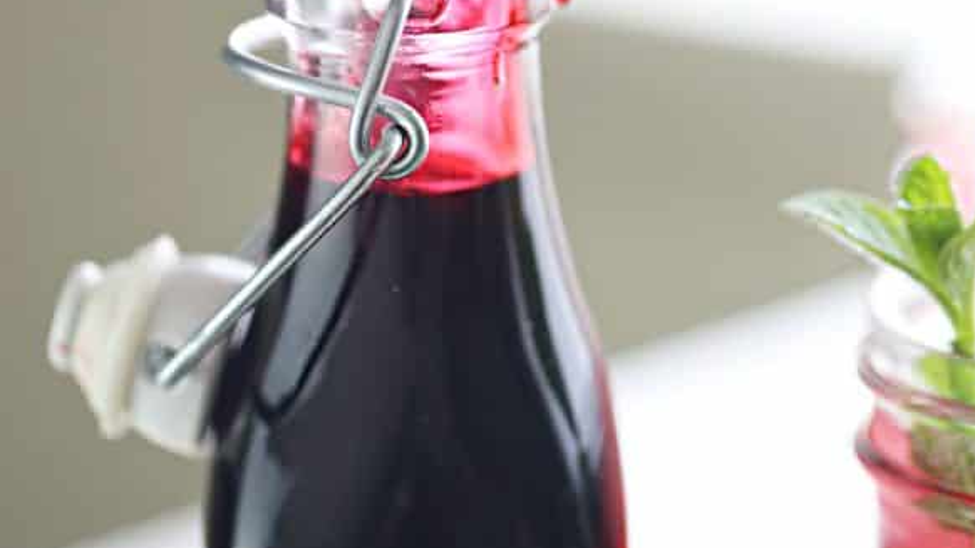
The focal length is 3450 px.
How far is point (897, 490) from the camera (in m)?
0.49
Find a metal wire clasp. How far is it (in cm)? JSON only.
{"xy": [369, 160], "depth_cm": 45.8}
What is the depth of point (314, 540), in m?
0.47
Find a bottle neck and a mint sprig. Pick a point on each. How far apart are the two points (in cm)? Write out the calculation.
Bottle neck: at (453, 111), depth ≈ 47.8 cm
Mint sprig: at (962, 381), depth ≈ 47.7 cm
Difference across the image ≈ 8.0 cm
Depth difference = 47.8 − 47.7 = 0.1 cm
Straight-line distance = √(difference across the image² + depth difference²) = √(8.0² + 0.1²) = 8.0 cm
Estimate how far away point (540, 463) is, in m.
0.48
